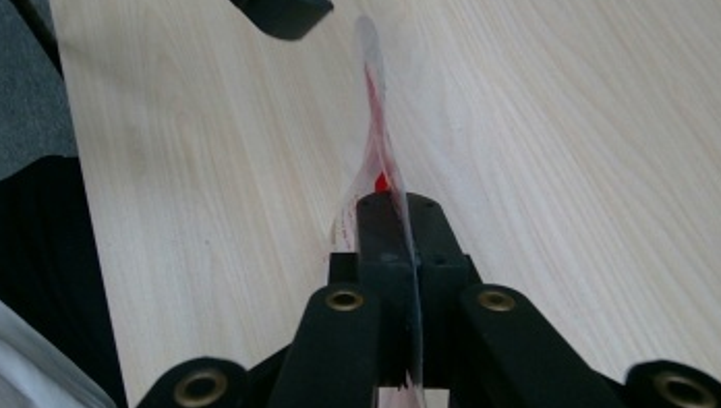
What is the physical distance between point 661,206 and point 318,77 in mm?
253

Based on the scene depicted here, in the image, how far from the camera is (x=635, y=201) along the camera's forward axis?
0.306m

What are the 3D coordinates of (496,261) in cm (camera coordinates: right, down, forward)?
(8.7, 3.7, 29.0)

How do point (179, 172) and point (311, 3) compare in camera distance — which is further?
point (179, 172)

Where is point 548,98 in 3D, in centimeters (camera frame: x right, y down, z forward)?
(13.5, -7.6, 32.5)

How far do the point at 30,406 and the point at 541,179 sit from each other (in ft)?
1.224

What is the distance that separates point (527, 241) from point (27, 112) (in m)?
1.098

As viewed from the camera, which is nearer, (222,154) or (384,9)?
(222,154)

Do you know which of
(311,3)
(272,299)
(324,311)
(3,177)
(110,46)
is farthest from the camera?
(3,177)

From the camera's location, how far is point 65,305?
0.342 metres

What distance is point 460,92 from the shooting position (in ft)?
1.060

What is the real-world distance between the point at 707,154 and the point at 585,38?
0.120 metres

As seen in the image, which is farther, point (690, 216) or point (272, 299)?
point (690, 216)

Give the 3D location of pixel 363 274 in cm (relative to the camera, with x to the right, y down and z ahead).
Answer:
(0.1, 1.3, 8.1)

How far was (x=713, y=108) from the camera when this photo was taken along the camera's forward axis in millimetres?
329

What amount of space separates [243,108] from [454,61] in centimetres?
15.7

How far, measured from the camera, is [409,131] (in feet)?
1.027

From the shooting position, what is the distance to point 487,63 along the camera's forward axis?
33.1cm

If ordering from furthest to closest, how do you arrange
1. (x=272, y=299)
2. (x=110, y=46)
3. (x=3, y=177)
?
(x=3, y=177) → (x=110, y=46) → (x=272, y=299)

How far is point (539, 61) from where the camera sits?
333 mm

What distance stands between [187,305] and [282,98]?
152 millimetres

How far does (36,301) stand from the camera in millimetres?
338

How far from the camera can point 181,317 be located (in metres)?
0.272
